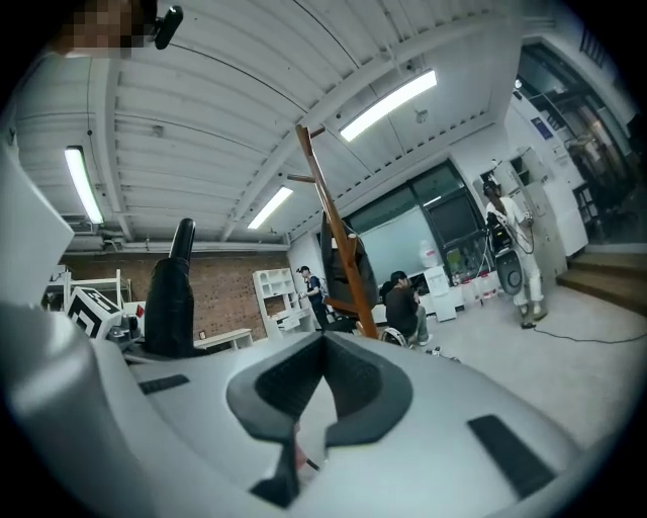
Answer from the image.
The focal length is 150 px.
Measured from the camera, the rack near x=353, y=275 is 32.6 centimetres away.
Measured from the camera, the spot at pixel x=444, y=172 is 197.8 centimetres away.
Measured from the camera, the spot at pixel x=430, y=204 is 215.8 centimetres away.
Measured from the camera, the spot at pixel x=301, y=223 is 336.3 centimetres away.
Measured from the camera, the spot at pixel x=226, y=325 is 237.9 centimetres away.
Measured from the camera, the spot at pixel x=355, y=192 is 262.4 centimetres away.
